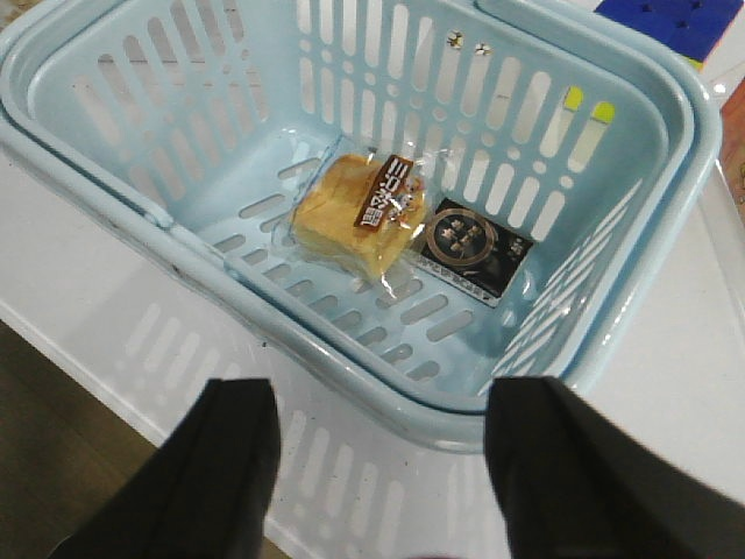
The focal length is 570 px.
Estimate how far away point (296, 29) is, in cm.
40.9
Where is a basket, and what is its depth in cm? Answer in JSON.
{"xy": [182, 117], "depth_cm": 39.2}
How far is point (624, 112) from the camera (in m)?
0.302
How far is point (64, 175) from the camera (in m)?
0.246
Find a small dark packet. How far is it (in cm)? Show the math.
Position in the image: (472, 253)
Opposite edges: (426, 228), (513, 275)
Apparent size = √((513 − 426)² + (275 − 228)²) = 99 px
Actual size ≈ 7.0 cm
Distance = focal length × actual size / apparent size = 570 × 7.0 / 99 = 40.3 cm
